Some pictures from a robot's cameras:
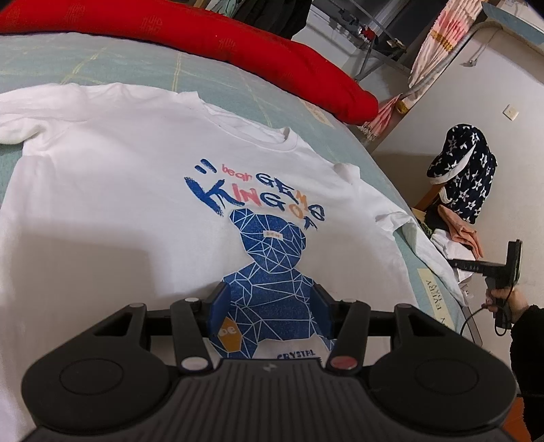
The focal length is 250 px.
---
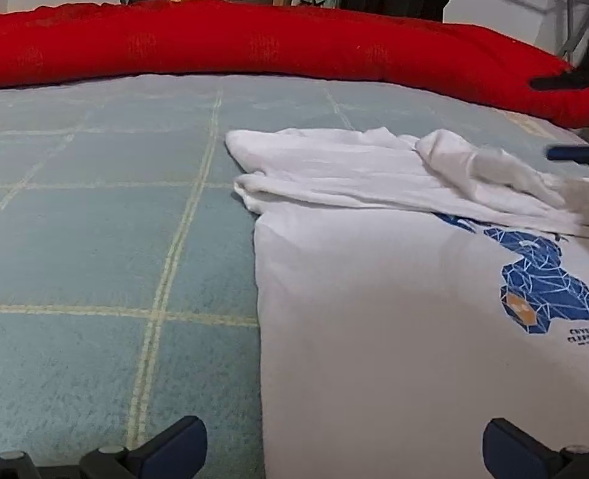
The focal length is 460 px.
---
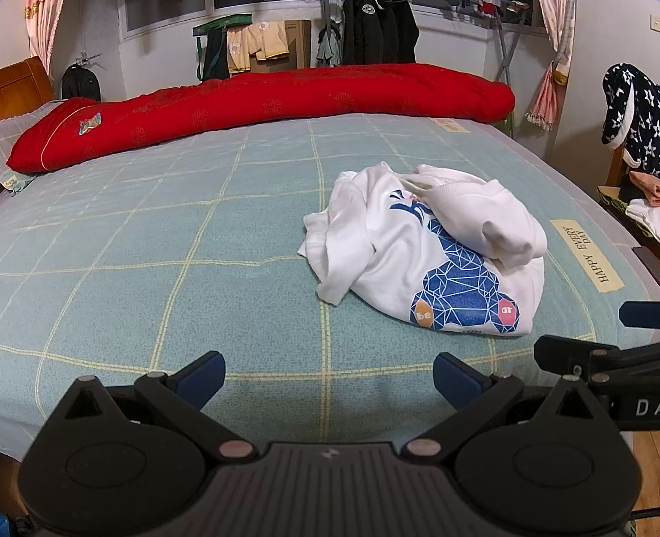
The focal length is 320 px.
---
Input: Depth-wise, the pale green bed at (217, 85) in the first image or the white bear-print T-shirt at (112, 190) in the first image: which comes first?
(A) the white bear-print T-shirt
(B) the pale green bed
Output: (A)
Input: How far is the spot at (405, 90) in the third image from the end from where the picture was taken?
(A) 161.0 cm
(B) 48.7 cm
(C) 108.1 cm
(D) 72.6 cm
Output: (A)
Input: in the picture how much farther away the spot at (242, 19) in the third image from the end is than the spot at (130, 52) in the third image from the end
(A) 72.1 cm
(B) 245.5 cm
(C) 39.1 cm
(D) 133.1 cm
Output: (A)
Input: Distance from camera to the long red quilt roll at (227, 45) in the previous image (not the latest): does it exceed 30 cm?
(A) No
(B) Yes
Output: (B)
